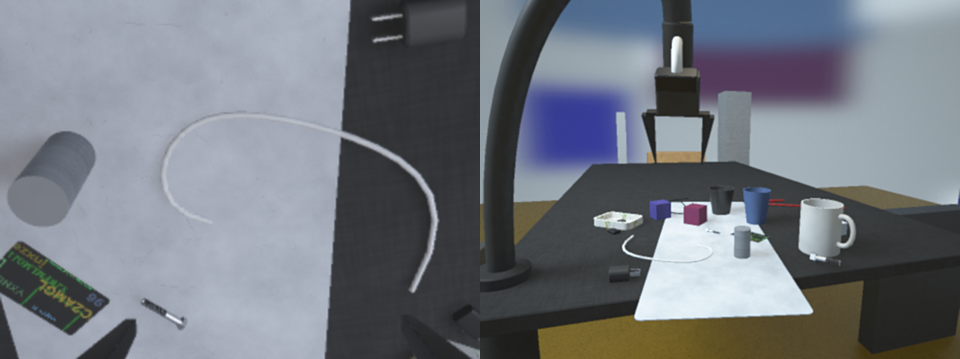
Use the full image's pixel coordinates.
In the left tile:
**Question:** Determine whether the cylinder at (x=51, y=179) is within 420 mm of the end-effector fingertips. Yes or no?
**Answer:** Yes

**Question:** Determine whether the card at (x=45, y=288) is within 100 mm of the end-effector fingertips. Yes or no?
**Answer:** No

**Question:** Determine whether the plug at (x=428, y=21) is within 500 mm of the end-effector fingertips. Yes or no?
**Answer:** Yes

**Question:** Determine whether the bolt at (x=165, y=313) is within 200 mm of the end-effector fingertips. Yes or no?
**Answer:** No

